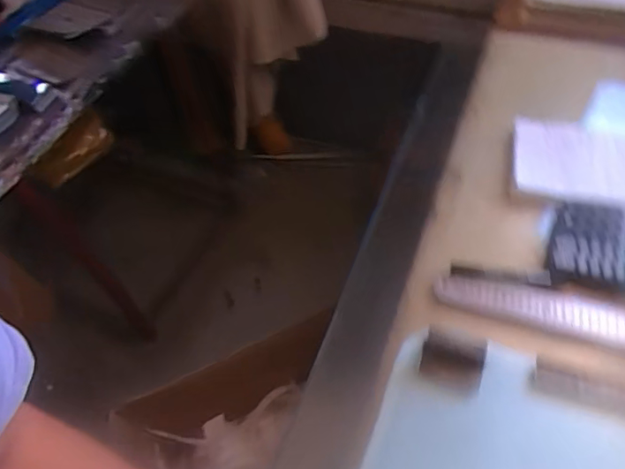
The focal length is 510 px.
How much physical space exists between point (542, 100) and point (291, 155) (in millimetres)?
1059

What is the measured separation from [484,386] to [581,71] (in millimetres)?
671

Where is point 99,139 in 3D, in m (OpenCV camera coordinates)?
(-0.603, -0.269, 1.513)

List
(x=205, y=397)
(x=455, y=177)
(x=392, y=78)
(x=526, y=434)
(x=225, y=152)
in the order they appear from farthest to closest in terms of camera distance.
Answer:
(x=225, y=152) > (x=392, y=78) > (x=205, y=397) > (x=455, y=177) > (x=526, y=434)

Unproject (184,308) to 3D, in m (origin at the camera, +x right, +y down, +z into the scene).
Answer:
(-0.402, 0.234, 1.657)

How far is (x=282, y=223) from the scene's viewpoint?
1.744 metres

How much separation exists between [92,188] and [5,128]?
0.897m

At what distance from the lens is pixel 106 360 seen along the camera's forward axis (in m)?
1.591

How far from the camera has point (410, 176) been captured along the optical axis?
3.560 feet

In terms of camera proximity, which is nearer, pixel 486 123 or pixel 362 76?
pixel 486 123

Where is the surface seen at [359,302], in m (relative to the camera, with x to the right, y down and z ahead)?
(0.098, 0.139, 1.051)

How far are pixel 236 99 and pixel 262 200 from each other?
1.129 feet

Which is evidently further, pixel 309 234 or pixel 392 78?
pixel 309 234

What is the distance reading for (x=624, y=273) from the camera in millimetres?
590

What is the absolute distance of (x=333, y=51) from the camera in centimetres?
144.3

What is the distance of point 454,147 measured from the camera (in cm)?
76.5

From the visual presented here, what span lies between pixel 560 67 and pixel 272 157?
1159 millimetres

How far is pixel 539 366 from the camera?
0.562 meters

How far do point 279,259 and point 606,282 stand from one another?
117.4cm

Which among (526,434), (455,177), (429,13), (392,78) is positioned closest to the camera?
(526,434)

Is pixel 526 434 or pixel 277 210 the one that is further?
pixel 277 210

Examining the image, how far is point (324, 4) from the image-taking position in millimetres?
1409

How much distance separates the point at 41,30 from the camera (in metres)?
1.173
